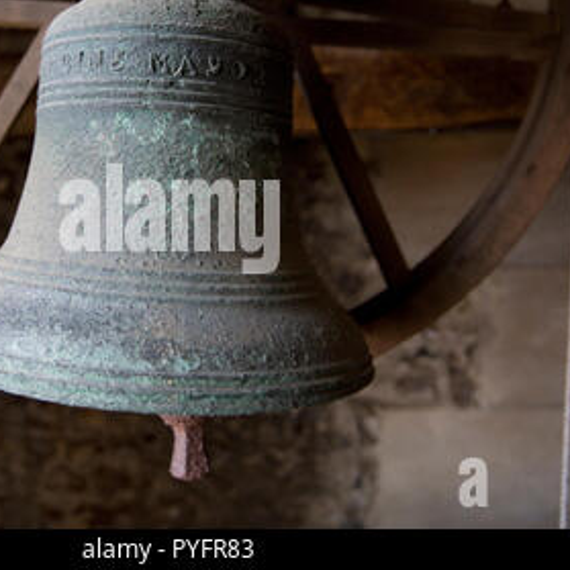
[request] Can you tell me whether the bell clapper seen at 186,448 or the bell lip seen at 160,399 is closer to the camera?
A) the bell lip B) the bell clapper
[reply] A
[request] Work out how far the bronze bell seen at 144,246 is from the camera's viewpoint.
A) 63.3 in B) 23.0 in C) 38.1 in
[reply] C
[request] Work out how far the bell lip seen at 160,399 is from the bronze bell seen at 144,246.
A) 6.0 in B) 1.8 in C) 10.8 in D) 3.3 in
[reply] A
